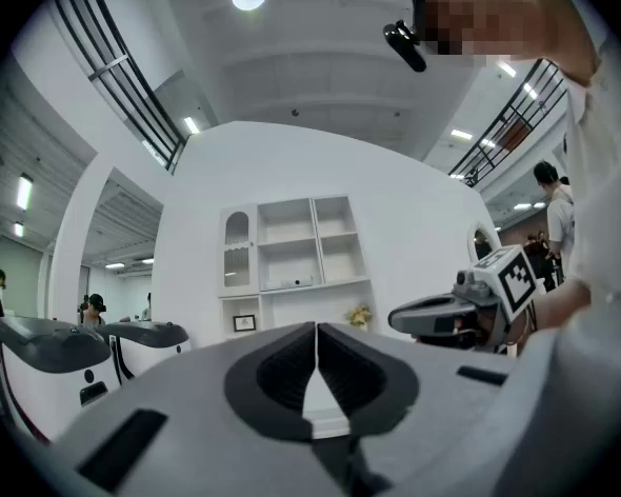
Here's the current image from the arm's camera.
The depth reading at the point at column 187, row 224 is 138 cm.
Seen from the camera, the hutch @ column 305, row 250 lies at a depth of 126 cm.
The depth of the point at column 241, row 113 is 312 cm.
